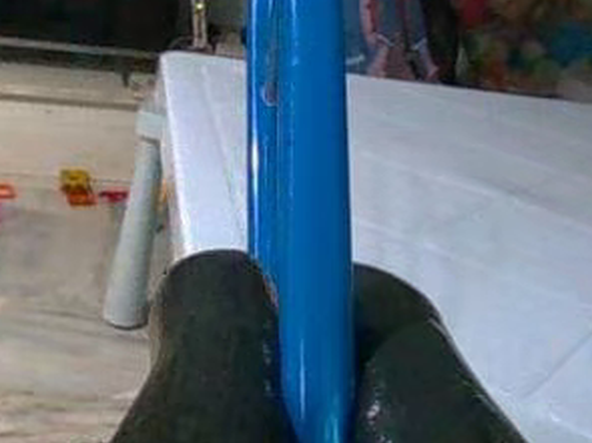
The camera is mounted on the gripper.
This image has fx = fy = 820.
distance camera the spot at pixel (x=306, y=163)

81 millimeters

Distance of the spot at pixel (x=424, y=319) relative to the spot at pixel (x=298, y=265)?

14 millimeters

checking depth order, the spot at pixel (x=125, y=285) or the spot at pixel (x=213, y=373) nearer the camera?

the spot at pixel (x=213, y=373)

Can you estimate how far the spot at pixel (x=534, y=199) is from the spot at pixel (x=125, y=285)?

1118 millimeters

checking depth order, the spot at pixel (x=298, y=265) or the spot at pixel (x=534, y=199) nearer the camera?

the spot at pixel (x=298, y=265)

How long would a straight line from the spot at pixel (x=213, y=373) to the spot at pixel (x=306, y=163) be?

24 millimeters

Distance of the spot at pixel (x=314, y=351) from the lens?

72 millimeters

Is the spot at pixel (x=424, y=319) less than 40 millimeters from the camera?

nope

